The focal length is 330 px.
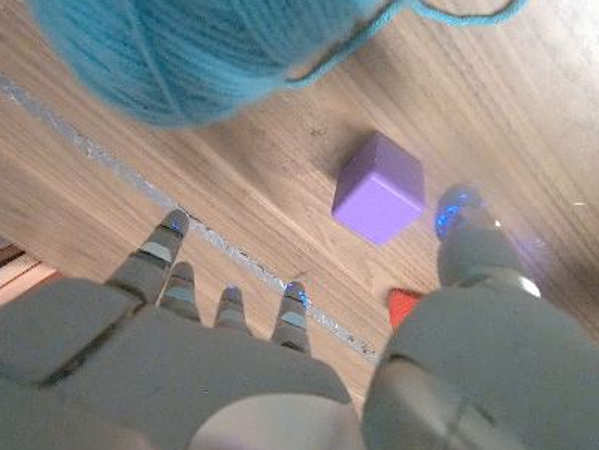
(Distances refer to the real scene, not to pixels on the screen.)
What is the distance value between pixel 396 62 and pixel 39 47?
0.230 m

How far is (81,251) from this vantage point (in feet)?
1.268

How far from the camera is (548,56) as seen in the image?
6.73 inches

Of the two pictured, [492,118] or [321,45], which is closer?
[321,45]

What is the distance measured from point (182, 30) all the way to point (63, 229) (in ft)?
1.153

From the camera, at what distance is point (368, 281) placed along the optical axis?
0.308 m

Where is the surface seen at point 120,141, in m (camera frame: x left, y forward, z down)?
(0.141, 0.261, -0.060)

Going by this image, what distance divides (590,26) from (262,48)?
0.153 m

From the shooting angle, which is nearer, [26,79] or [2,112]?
[26,79]

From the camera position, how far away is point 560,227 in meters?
0.230

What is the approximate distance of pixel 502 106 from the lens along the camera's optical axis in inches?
7.47

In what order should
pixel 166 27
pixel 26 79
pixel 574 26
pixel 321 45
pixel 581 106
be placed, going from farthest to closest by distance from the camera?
1. pixel 26 79
2. pixel 581 106
3. pixel 574 26
4. pixel 321 45
5. pixel 166 27

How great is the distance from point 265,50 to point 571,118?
0.562 feet

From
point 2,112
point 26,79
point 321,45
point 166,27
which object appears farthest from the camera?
point 2,112

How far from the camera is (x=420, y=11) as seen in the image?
0.167 m

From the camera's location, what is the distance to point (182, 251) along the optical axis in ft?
1.115

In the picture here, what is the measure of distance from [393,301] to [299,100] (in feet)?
0.607

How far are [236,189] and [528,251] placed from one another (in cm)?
22.1

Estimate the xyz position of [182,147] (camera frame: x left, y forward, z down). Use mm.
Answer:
(88, 252, -53)

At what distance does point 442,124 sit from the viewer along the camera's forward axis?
0.203 metres

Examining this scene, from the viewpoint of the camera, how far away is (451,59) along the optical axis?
0.180 meters

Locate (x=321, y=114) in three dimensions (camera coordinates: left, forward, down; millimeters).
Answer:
(-13, 213, -63)

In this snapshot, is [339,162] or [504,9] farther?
[339,162]
